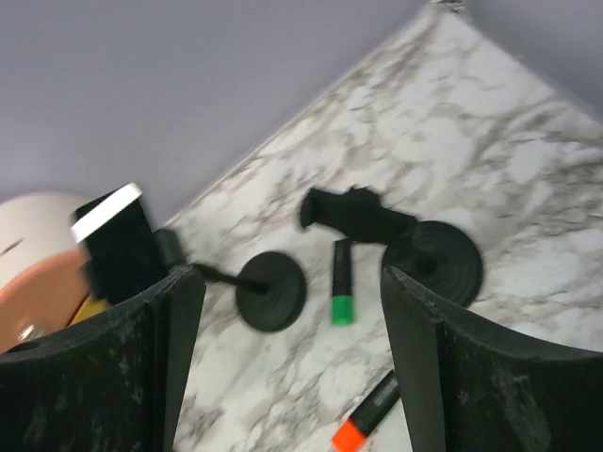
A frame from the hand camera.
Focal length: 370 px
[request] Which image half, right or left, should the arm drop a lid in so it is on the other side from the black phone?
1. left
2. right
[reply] 2
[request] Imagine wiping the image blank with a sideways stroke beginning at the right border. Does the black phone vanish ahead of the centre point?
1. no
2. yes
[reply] 1
